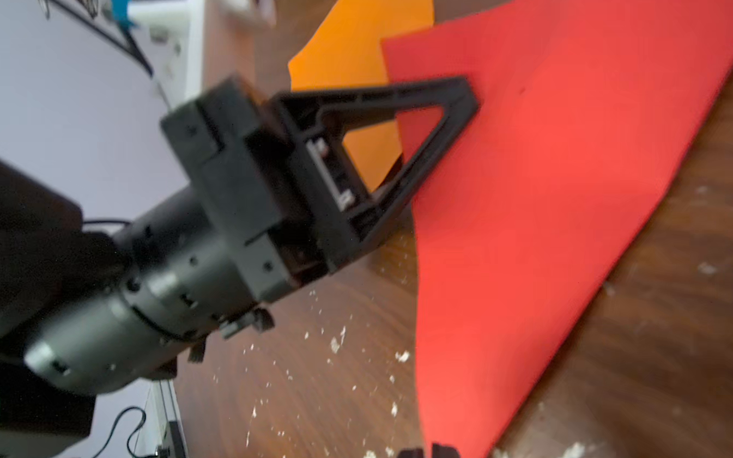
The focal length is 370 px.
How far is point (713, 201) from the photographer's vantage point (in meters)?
0.091

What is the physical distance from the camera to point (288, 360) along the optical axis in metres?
0.281

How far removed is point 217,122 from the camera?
0.421ft

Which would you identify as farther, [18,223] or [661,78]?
[18,223]

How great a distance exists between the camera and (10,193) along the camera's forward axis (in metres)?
0.132

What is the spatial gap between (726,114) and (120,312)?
8.56 inches

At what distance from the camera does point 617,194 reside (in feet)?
0.362

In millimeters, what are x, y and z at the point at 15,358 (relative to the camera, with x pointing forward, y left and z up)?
(161, 139, -49)

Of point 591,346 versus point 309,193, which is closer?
point 591,346

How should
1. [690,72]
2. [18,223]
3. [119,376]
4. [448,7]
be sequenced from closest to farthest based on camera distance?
[690,72] → [18,223] → [119,376] → [448,7]

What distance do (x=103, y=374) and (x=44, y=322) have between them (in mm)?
29

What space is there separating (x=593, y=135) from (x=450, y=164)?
6.3cm

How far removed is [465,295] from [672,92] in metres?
0.094

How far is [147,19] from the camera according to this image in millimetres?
168

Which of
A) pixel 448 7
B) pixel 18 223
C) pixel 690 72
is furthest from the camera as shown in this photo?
pixel 448 7

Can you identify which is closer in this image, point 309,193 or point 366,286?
point 309,193

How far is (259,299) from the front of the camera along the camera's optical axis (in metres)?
0.131

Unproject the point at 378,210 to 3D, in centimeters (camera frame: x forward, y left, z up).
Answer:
(15.3, -0.6, 0.7)

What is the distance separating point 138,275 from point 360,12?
244 mm

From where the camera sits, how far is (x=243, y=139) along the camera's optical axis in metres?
0.127

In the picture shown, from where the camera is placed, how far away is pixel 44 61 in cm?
59.7

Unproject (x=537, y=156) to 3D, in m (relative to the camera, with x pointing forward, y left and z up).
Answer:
(0.135, -0.065, 0.025)
